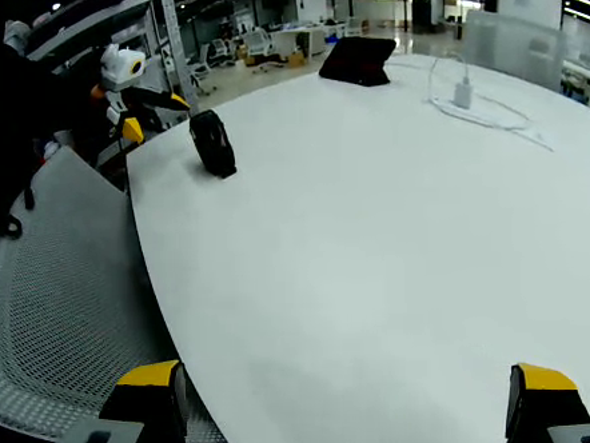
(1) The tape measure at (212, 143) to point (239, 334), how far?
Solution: 27.5 cm
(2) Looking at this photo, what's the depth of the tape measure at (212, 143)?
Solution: 38.6 cm
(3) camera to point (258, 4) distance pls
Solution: 455.8 cm
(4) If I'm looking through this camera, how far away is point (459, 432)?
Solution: 11.9 cm
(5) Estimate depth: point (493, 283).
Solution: 19.2 cm
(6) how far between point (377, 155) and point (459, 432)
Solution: 33.5 cm
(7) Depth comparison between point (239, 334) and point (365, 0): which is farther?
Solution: point (365, 0)
